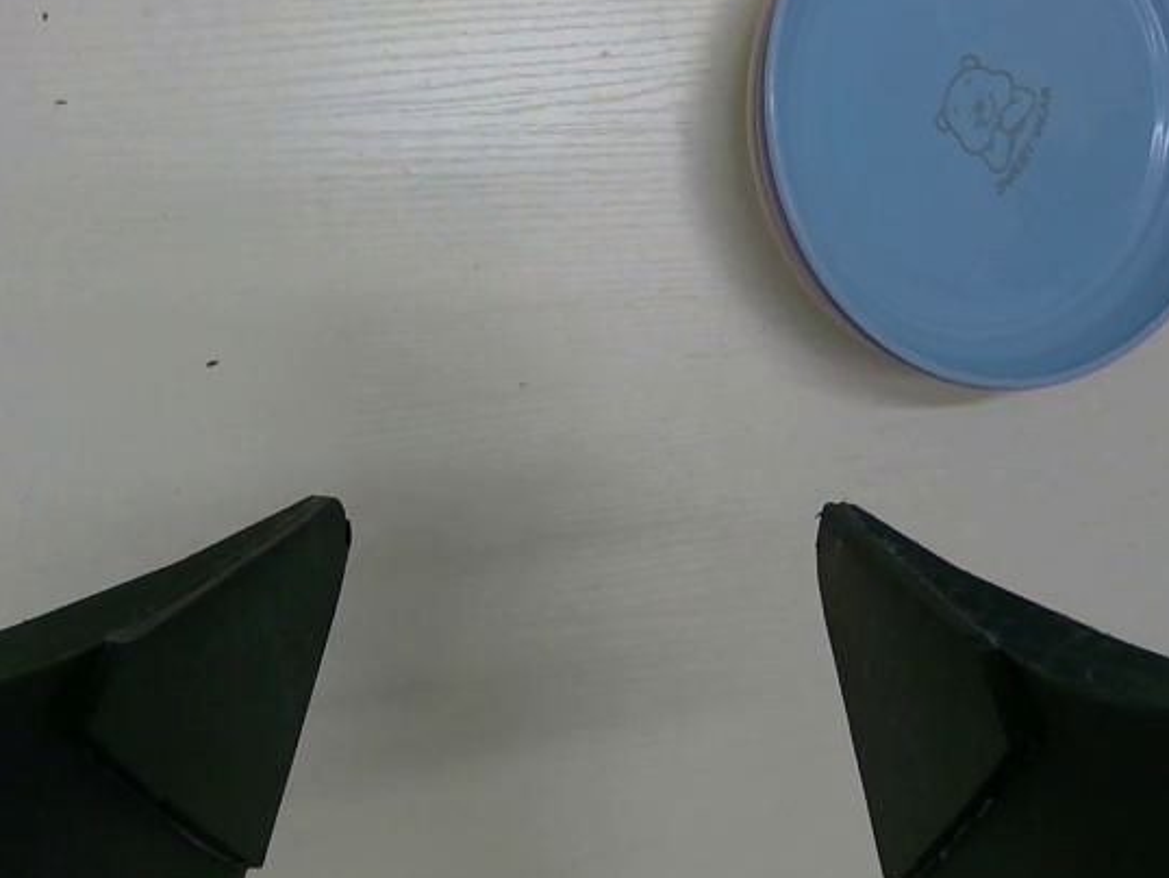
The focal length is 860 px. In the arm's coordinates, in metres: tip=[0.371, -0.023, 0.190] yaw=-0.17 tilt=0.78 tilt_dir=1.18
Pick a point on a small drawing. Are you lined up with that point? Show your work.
Small drawing: pixel (987, 111)
Going straight down, the gripper lands at: (498, 412)
Error right in the image ≈ 0.180 m
Error up in the image ≈ 0.112 m
Image right, in the arm's axes = (cos(yaw), sin(yaw)) = (cos(-0.17), sin(-0.17)) = (0.986, -0.169)
Image up, in the arm's axes = (-sin(yaw), cos(yaw)) = (0.169, 0.986)
Move = error right * image right + error up * image up = 0.180 * (0.986, -0.169) + 0.112 * (0.169, 0.986) = (0.196, 0.080) m
Target = tip + move = (0.371, -0.023) + (0.196, 0.080) = (0.567, 0.057) m
Length of the move = sqrt(0.196^2 + 0.080^2) = 0.212 m
Lined up (within 0.02 m)? 0.212 >= 0.02, so no
